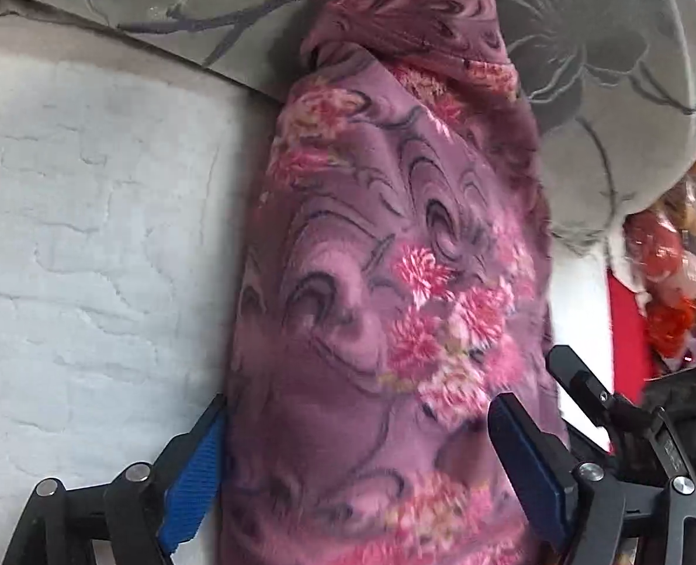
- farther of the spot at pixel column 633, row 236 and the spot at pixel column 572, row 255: The spot at pixel column 633, row 236.
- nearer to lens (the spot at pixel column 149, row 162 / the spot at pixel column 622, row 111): The spot at pixel column 149, row 162.
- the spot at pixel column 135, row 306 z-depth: 0.122 m.
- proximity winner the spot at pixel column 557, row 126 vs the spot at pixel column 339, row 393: The spot at pixel column 339, row 393.
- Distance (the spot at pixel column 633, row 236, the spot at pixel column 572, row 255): 0.407 m.
